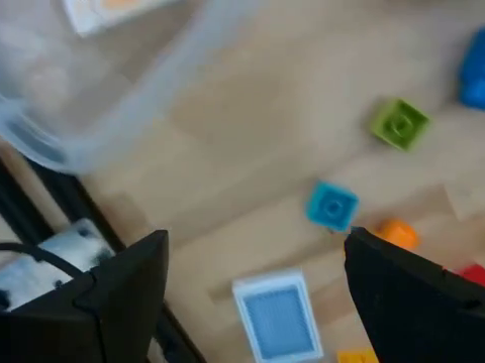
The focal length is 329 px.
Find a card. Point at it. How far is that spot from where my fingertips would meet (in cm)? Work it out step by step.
Where the fingertips would meet: at (254, 242), depth ≈ 11.0 cm
Card: at (277, 318), depth ≈ 30.9 cm
Ahead = object depth - fingertip depth = 30.9 - 11.0 = 19.9 cm
Right of the fingertips ≈ 4.0 cm
Down from the fingertips ≈ 10.7 cm
Total distance = sqrt(ahead^2 + right^2 + down^2) = sqrt(19.9^2 + 4.0^2 + 10.7^2) = 22.9 cm
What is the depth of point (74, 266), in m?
0.290
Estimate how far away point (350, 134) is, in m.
0.276
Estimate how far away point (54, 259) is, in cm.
28.5
